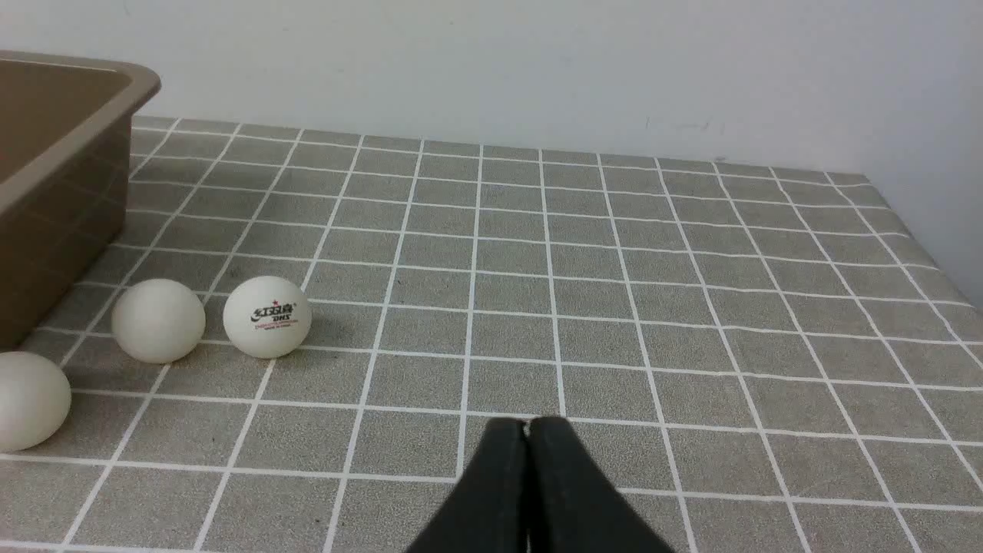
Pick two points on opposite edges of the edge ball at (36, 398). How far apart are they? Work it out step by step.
Physical span ~ 3.8 cm
Edges: (36, 354), (36, 445)
Span in pixels = 445 - 354 = 91 px
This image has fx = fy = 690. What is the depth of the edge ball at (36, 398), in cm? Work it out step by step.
Distance from the camera = focal length * physical span / span in pixels = 690 * 3.8 / 91 = 28.8 cm
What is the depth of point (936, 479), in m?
0.33
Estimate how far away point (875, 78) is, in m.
0.54
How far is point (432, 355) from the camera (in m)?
0.36
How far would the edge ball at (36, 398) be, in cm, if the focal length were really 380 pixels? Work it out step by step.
Distance from the camera = focal length * physical span / span in pixels = 380 * 3.8 / 91 = 15.9 cm
